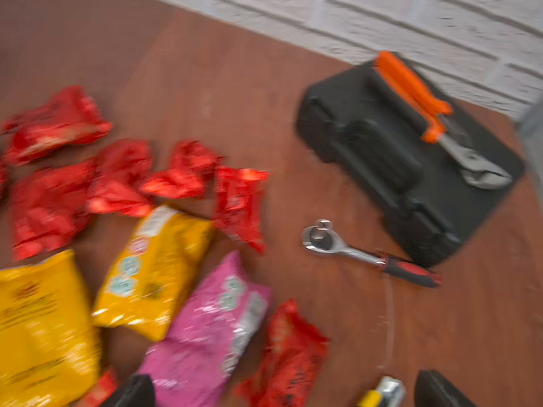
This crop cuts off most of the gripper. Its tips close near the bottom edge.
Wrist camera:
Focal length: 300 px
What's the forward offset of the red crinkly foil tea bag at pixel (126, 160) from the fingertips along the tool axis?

21.8 cm.

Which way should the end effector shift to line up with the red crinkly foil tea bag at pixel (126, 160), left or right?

Left.

